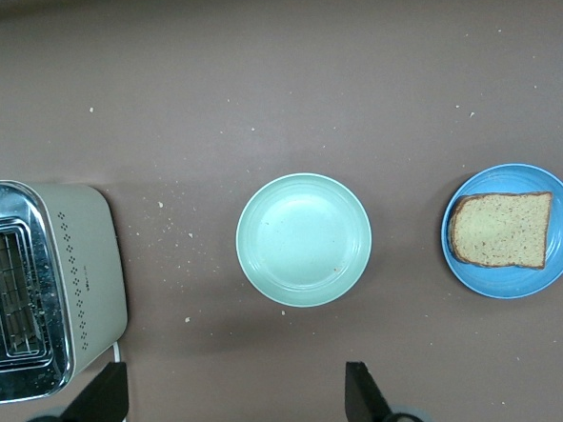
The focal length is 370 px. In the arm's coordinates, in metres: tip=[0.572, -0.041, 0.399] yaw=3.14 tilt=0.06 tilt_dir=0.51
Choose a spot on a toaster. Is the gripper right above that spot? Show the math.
Toaster: pixel (41, 240)
Going straight down, the gripper lands at: (267, 240)
Gap right in the picture ~ -0.239 m
Gap up in the picture ~ 0.029 m
Picture right, in the arm's axes = (cos(yaw), sin(yaw)) = (cos(3.14), sin(3.14)) = (-1.000, 0.002)
Picture up, in the arm's axes = (-sin(yaw), cos(yaw)) = (-0.002, -1.000)
Move = gap right * picture right + gap up * picture up = -0.239 * (-1.000, 0.002) + 0.029 * (-0.002, -1.000) = (0.239, -0.029) m
Target = tip + move = (0.572, -0.041) + (0.239, -0.029) = (0.811, -0.070) m
Length of the move = sqrt(0.239**2 + (-0.029)**2) = 0.241 m
Lined up (within 0.02 m)? 0.241 >= 0.02, so no
